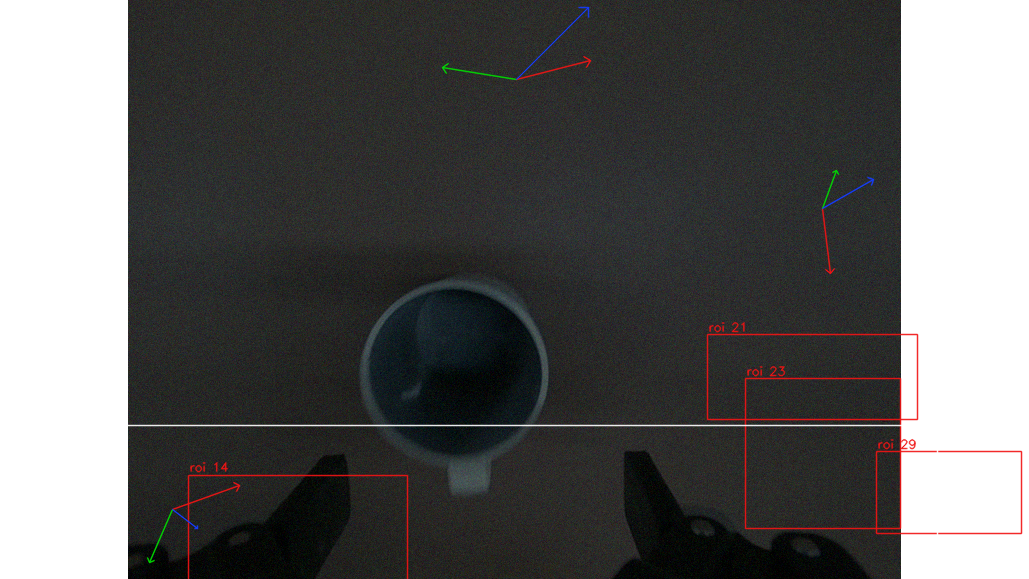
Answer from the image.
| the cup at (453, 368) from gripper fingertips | 14 cm. |
